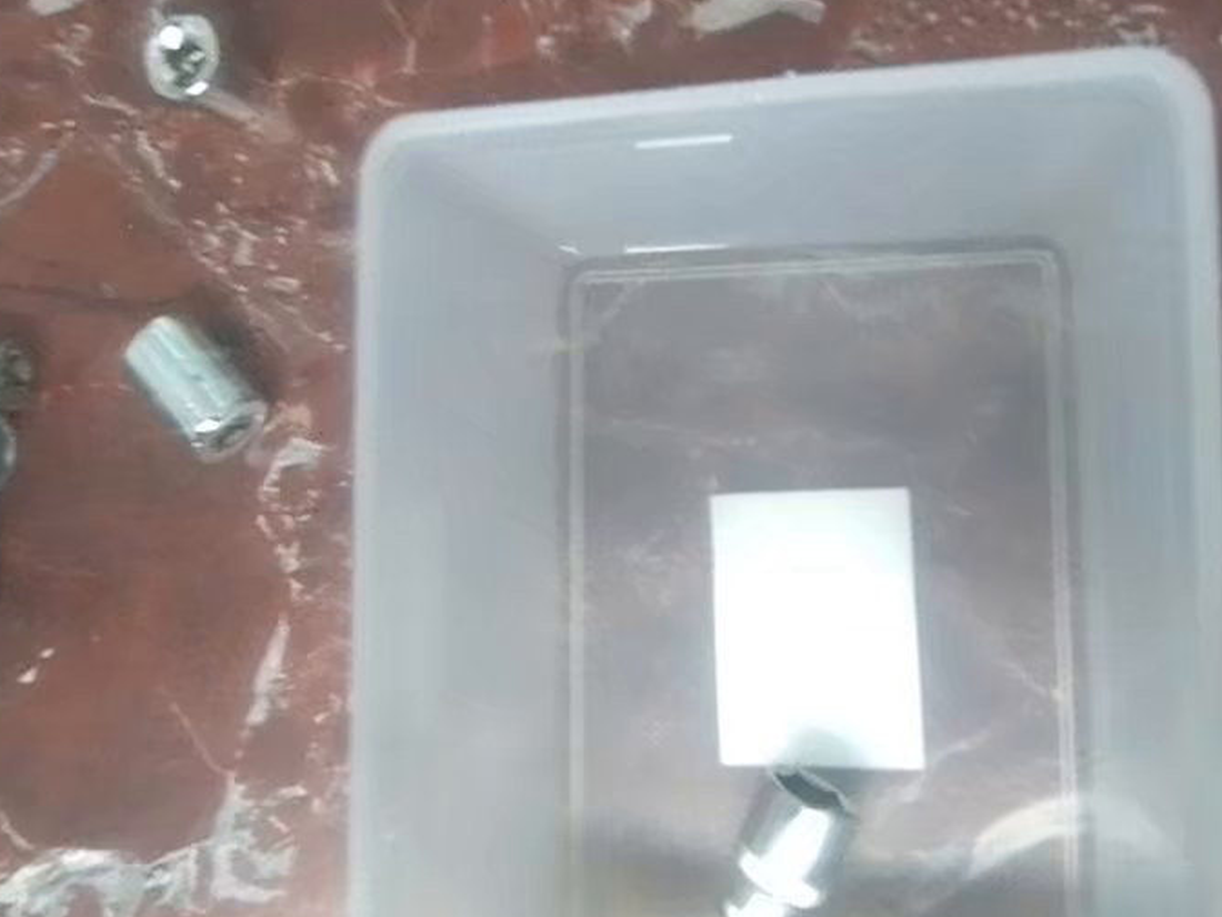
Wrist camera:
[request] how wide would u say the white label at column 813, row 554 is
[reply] 3.5 cm
